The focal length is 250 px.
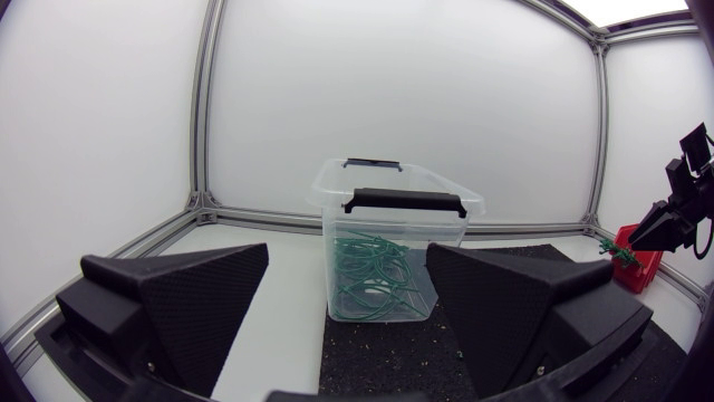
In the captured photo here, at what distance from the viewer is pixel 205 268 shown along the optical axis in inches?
2.41

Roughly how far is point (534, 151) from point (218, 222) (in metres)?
0.931

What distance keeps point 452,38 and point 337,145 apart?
0.427m

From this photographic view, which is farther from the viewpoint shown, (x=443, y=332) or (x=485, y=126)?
(x=485, y=126)

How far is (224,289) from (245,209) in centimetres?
60.2

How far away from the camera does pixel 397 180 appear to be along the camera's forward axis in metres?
0.505

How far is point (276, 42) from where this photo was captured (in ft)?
1.835

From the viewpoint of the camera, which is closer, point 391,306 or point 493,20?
point 391,306

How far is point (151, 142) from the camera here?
0.409 meters

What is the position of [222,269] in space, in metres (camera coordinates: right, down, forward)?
(-0.039, 0.028, 0.070)

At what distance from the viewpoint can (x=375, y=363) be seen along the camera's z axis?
22.2 cm

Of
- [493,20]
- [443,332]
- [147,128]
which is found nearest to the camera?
[443,332]

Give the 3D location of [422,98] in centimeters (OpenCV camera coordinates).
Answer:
(18.9, -20.8, 58.9)

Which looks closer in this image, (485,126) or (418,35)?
(418,35)

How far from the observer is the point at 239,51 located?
22.12 inches

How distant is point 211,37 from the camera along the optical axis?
1.686 ft

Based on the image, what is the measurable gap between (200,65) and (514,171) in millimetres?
915

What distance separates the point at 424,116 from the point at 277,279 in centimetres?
49.6

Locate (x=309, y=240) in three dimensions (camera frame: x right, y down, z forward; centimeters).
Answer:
(-8.5, 13.5, 56.8)

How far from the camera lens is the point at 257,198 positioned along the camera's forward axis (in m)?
0.635

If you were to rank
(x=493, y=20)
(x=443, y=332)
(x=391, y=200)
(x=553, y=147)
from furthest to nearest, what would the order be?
(x=553, y=147) → (x=493, y=20) → (x=443, y=332) → (x=391, y=200)

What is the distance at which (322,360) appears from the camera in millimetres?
223
